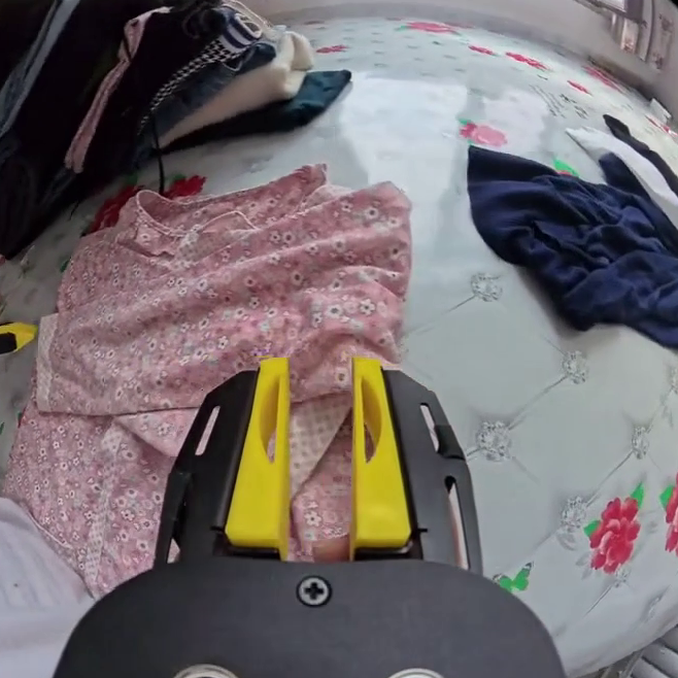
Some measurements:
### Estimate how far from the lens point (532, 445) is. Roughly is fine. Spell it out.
Twenty-one centimetres.

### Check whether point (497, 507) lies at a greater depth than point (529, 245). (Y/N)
N.

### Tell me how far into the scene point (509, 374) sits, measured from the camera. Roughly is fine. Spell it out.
Twenty-three centimetres.

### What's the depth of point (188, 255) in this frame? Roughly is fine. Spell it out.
Thirty centimetres.

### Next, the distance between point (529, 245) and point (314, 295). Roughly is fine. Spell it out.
Twenty-three centimetres.

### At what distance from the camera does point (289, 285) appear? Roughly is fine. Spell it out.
Twenty-six centimetres.

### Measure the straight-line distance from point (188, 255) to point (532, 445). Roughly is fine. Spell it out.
Forty centimetres.

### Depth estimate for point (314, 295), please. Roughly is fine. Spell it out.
Twenty-four centimetres.

